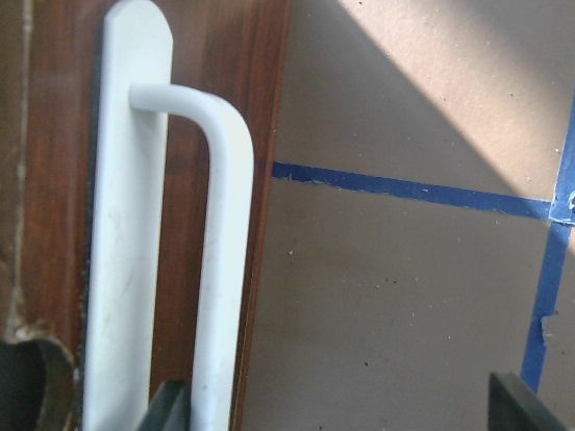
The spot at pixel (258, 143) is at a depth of 258 millimeters.
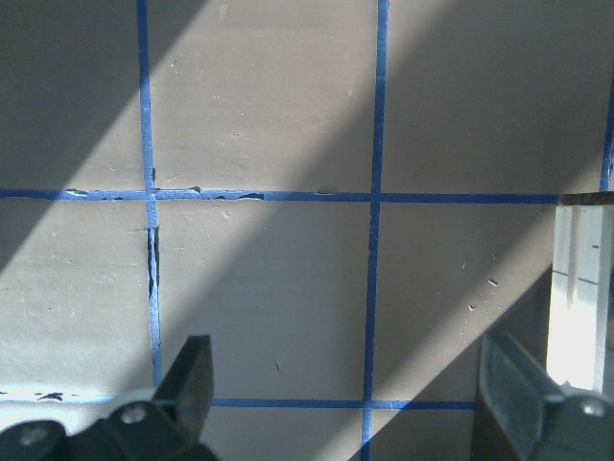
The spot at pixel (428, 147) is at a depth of 460 millimeters.
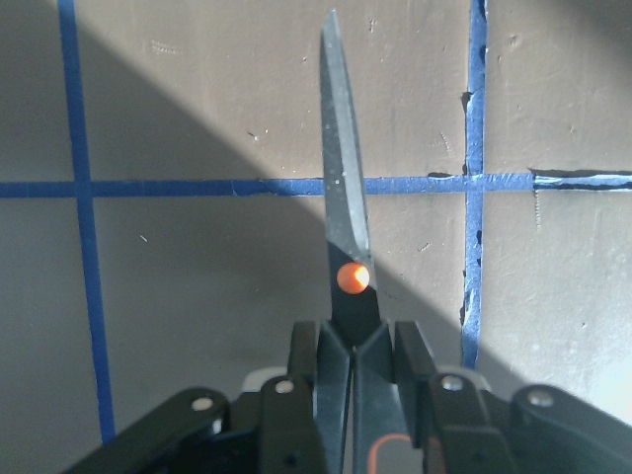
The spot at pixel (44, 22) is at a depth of 267 millimeters.
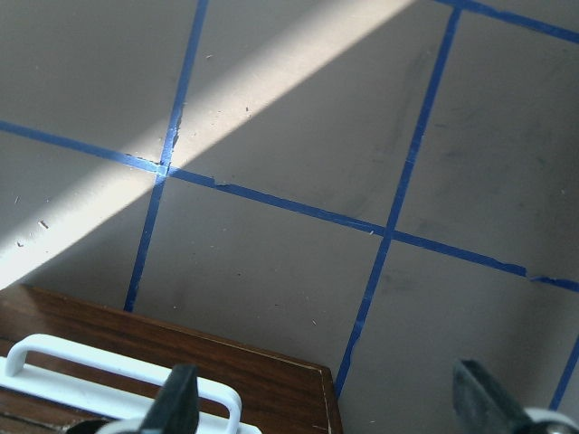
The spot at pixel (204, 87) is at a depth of 418 millimeters.
